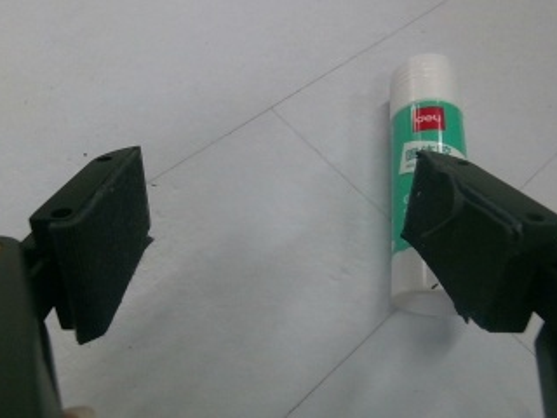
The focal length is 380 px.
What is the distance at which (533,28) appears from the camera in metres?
0.201

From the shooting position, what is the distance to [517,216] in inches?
2.88

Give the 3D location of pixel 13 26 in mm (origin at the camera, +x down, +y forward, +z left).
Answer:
(-91, 178, 132)

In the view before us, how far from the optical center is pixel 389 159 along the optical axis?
0.157m

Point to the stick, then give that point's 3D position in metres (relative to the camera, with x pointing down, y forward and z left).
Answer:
(423, 140), at (-0.023, 0.131, -0.049)

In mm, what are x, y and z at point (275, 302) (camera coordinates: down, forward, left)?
(31, 125, 1)

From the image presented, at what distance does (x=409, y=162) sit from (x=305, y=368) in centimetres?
7.5

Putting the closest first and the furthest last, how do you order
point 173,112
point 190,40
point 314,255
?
point 314,255 < point 173,112 < point 190,40

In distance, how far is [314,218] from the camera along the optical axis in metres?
0.141

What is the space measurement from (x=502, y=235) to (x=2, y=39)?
0.221m

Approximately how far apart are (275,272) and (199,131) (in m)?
0.068

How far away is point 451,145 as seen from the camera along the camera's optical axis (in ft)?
0.426

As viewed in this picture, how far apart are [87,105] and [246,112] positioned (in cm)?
6.9

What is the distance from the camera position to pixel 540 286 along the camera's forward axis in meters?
0.075

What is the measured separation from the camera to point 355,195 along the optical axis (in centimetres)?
14.7

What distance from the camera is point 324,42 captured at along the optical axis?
187mm

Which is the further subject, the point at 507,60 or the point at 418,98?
the point at 507,60

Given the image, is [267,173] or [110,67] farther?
[110,67]
